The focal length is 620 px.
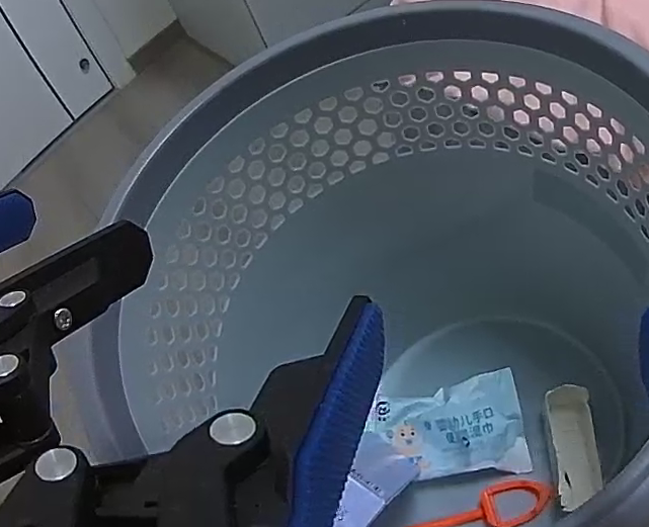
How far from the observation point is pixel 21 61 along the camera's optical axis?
59.86 inches

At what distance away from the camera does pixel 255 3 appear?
4.101 feet

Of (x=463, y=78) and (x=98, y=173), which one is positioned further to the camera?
(x=98, y=173)

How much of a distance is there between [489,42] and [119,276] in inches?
8.00

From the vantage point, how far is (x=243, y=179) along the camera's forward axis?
32.2 cm

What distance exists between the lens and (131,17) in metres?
1.646

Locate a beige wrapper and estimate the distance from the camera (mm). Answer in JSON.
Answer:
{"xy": [575, 445], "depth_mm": 352}

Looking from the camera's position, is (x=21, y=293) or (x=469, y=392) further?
(x=469, y=392)

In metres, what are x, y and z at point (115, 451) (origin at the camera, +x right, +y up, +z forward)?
(-0.075, -0.065, 0.201)

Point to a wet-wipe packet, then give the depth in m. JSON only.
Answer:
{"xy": [457, 425], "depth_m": 0.387}

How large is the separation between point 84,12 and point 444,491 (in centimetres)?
160.8

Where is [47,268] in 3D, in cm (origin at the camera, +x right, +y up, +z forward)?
(-6.8, -0.4, 14.0)

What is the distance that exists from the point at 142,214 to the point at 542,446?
11.25 inches

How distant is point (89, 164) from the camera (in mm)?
1567

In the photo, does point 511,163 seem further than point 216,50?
No

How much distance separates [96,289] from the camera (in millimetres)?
146

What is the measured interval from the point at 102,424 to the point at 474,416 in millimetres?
250

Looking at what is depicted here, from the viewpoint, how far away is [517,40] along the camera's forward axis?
0.261m

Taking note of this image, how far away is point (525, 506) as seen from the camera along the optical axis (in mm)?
374

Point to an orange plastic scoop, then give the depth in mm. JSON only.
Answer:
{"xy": [482, 513], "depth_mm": 381}
